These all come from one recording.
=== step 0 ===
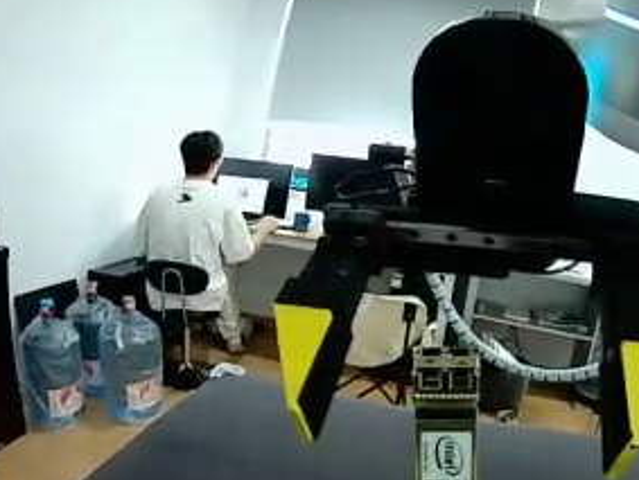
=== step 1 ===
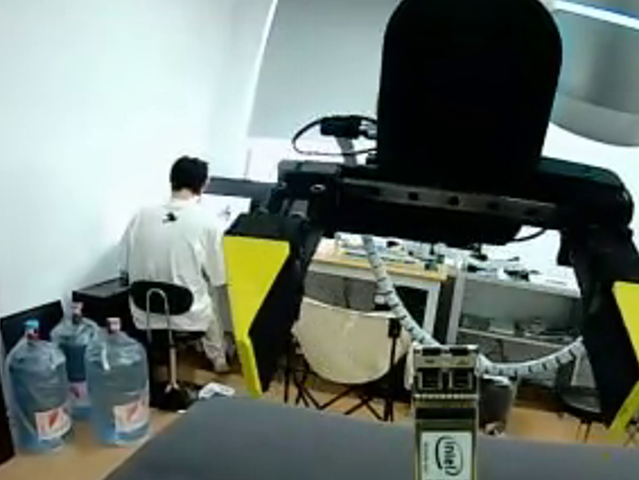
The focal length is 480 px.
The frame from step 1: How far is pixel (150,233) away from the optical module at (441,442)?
Estimated: 2.16 m.
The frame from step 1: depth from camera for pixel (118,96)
The camera is 2.43 m from pixel (118,96).
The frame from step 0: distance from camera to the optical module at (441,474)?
About 0.10 m.
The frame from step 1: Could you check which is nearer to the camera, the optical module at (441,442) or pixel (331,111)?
The optical module at (441,442), by the look of it.
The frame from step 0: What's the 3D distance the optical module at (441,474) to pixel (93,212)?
I get 2.58 m.
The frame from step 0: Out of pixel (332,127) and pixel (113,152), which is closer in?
Pixel (113,152).
